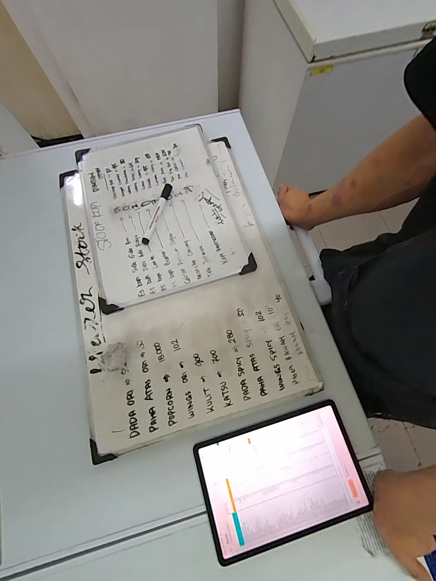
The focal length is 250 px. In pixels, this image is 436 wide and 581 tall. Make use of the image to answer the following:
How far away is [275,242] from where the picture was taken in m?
0.525

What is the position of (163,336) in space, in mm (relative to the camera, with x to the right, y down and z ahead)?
(-101, 85, 463)

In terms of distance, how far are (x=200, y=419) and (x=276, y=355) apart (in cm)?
17.2

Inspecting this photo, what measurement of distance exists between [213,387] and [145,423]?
12.8cm

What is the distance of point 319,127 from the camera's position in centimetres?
102.0

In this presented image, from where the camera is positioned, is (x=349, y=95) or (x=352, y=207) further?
(x=349, y=95)

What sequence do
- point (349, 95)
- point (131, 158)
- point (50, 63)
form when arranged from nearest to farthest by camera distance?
point (131, 158) → point (349, 95) → point (50, 63)

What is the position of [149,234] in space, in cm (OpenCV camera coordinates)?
(-14.3, -11.7, 51.6)

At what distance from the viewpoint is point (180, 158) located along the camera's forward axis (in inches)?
22.96

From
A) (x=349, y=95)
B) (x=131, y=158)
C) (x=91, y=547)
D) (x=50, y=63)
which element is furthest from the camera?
(x=50, y=63)

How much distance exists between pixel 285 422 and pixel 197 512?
0.196 metres

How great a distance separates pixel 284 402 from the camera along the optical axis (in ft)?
1.404

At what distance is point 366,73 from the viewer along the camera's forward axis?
0.875 m

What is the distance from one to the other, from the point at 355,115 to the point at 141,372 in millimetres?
1228

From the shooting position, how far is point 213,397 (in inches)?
16.96

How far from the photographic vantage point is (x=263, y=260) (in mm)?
503

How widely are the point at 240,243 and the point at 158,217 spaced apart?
0.595 feet

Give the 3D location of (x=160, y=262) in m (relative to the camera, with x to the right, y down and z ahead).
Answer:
(-0.116, -0.057, 0.501)

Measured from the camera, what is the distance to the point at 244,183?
565 millimetres

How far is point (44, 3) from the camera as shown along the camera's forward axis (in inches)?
33.46

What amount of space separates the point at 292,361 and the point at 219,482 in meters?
0.226

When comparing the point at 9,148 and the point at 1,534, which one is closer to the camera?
the point at 1,534

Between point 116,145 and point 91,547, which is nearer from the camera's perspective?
point 91,547
